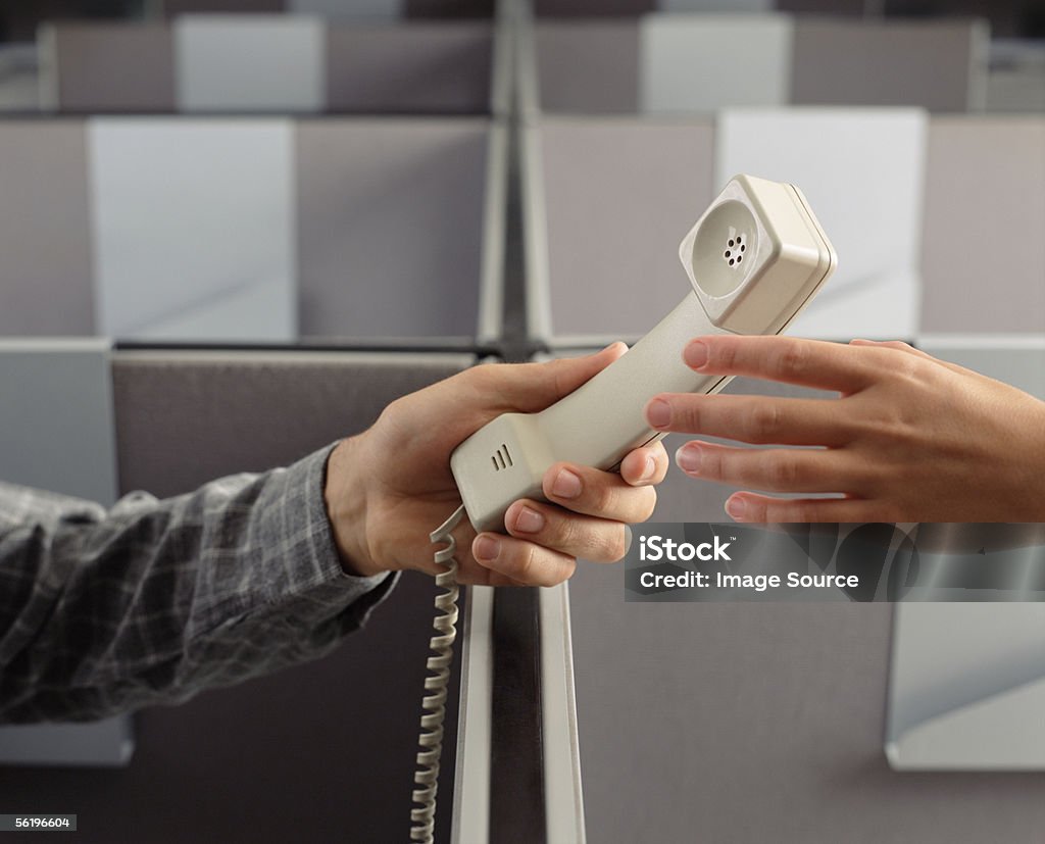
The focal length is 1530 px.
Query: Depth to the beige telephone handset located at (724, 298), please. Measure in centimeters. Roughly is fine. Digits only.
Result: 65
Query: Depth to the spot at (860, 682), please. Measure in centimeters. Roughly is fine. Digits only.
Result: 75
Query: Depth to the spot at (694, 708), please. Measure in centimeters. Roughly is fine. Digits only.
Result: 75
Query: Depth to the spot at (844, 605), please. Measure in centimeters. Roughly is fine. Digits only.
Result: 72
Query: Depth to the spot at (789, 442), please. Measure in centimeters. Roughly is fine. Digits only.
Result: 65
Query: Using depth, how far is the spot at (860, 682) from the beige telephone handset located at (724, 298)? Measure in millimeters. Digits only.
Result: 224
